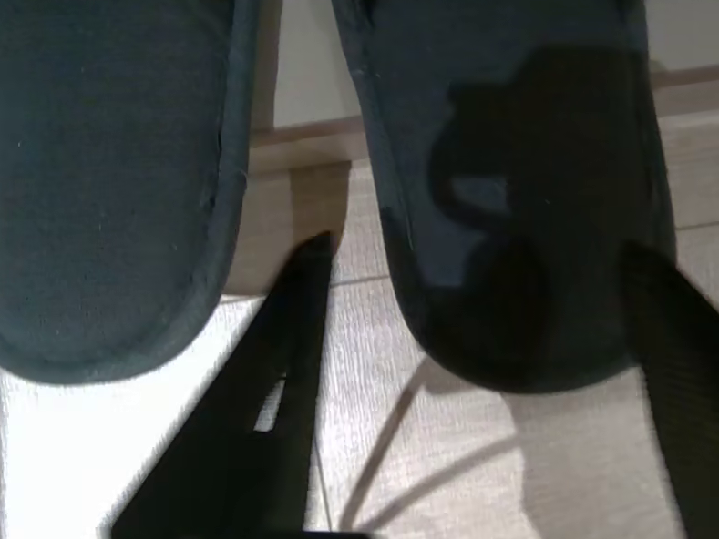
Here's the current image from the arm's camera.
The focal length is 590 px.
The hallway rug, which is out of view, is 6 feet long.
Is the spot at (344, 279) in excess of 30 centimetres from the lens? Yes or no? No
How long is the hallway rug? The hallway rug is 6 feet long.
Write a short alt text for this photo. Two dark slippers on a pale wood-look surface, with black gripper fingers reaching toward them.
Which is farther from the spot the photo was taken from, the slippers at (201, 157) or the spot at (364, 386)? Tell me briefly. The spot at (364, 386) lies farther out.
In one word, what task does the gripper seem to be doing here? Tidying
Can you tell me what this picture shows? A close view from above of a pair of dark fabric slippers on a light wood-grain surface, with a gripper's black fingers in front and its shadow falling across the right slipper.
